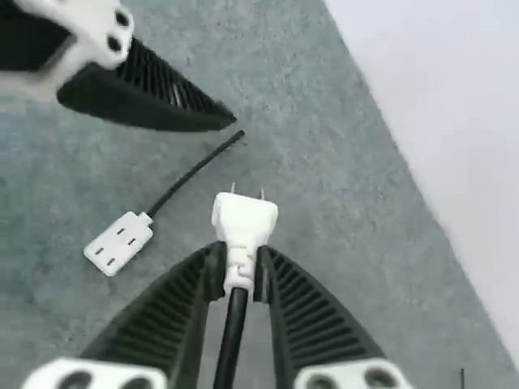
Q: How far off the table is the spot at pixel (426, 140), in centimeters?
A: 2.8
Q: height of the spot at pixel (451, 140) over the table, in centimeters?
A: 5.7
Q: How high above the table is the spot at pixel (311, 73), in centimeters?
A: 0.0
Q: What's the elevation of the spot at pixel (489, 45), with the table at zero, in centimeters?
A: 14.0
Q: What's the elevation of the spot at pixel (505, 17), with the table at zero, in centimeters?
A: 16.5
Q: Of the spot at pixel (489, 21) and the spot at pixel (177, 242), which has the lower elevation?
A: spot at pixel (177, 242)
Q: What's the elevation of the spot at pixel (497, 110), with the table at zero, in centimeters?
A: 12.0
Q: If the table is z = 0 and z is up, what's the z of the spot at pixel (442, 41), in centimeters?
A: 10.0
